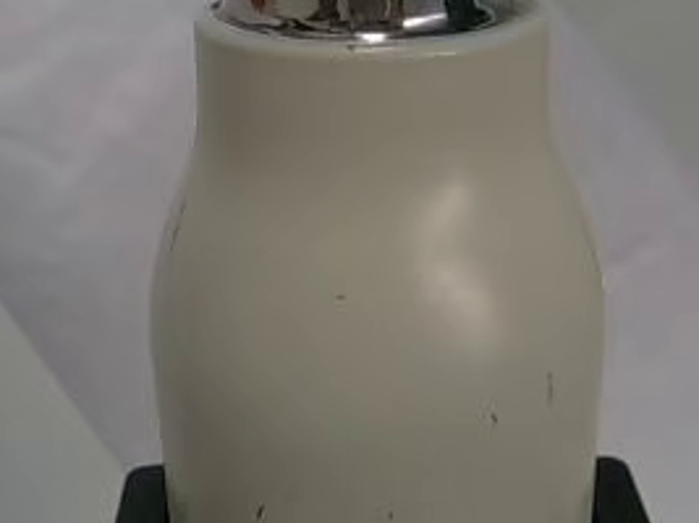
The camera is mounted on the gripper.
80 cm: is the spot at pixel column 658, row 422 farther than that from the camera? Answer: No
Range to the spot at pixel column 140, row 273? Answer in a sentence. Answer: The spot at pixel column 140, row 273 sits about 57.2 cm away.
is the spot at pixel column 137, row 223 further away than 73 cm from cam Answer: No
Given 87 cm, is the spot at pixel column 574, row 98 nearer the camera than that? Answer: Yes
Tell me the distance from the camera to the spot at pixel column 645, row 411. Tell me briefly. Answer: About 52.5 cm.
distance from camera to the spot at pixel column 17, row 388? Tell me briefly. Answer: 47.9 cm, roughly.
